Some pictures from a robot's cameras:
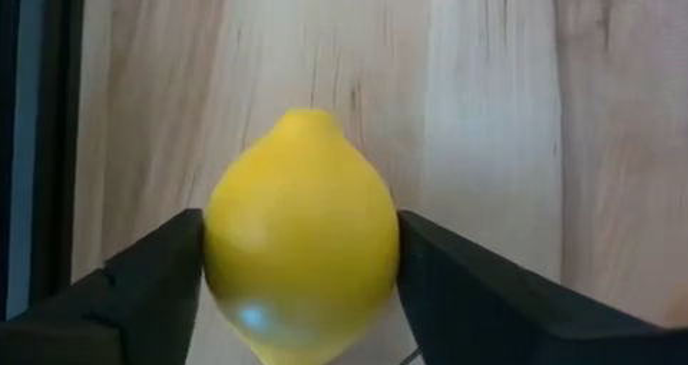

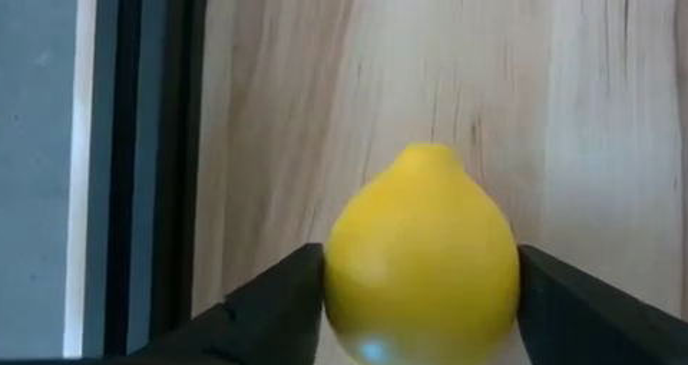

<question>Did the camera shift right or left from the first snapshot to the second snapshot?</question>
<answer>left</answer>
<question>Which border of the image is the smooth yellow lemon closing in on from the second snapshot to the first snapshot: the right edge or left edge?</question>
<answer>left edge</answer>
